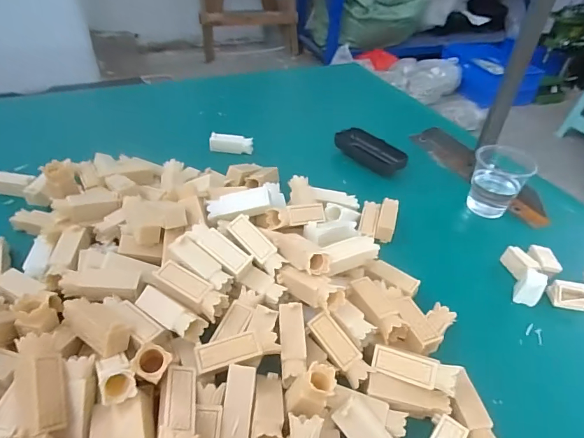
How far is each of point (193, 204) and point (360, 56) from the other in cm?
247.5

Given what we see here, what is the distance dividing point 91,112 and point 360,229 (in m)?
0.939

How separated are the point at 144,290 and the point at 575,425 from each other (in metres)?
0.363

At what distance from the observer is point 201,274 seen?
33.7 cm

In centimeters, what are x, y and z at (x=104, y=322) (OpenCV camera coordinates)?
(-13.7, 7.6, 29.6)

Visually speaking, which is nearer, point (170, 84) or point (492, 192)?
point (492, 192)

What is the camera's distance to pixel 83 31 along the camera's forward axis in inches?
91.90

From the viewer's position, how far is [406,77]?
8.332ft

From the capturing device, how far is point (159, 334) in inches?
12.33

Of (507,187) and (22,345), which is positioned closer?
(22,345)

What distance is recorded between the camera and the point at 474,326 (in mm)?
386

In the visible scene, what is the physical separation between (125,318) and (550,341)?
37.3 cm

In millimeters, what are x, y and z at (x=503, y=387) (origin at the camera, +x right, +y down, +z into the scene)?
(178, 142, 338)

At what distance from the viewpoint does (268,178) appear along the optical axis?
50.1 cm

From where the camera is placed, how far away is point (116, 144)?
1.168 metres

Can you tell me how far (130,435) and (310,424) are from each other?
0.367 ft

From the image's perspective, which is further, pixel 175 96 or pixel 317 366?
pixel 175 96

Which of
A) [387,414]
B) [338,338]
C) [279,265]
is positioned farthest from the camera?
[279,265]

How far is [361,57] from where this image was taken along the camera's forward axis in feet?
8.460

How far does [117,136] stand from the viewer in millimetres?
1175

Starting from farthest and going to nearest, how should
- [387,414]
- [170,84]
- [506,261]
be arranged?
1. [170,84]
2. [506,261]
3. [387,414]

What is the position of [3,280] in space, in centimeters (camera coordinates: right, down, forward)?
(-24.4, 5.2, 34.4)

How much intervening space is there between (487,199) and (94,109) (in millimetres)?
1018
